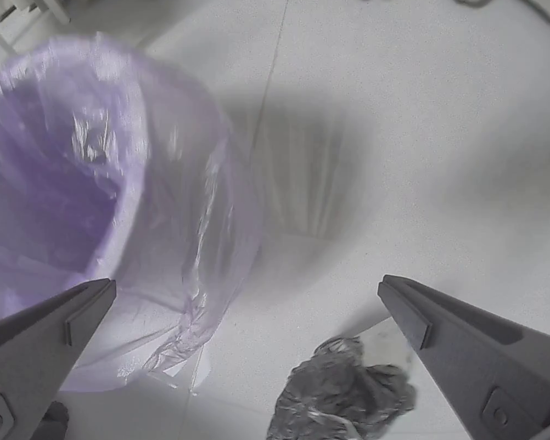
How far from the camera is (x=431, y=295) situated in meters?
0.08

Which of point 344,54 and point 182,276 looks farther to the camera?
point 344,54

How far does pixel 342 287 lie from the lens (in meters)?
0.34

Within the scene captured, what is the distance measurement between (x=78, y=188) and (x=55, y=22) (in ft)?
2.30

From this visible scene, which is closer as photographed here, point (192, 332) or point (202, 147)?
point (202, 147)

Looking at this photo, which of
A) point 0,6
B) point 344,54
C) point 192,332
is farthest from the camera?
point 0,6

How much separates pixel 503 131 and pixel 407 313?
42.8 centimetres

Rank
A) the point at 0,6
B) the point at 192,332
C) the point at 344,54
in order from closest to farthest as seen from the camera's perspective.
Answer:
the point at 192,332
the point at 344,54
the point at 0,6

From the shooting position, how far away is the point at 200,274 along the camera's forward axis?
148mm

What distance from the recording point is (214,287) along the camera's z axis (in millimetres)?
159

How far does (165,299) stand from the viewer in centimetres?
13.6

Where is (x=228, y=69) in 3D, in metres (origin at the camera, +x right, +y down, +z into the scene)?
(-0.075, -0.244, 0.417)

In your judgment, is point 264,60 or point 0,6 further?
point 0,6

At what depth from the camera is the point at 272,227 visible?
359 millimetres

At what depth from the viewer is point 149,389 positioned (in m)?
0.32

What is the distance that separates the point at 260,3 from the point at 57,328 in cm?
60.0

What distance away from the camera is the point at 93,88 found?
6.36 inches

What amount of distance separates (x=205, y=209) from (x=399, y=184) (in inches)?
11.40

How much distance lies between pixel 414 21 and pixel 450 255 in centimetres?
40.7

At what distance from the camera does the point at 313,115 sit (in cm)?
38.7

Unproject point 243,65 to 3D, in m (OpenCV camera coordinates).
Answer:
(-0.049, -0.252, 0.418)

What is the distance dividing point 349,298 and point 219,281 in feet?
0.70

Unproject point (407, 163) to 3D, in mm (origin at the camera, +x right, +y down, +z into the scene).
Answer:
(177, -67, 359)
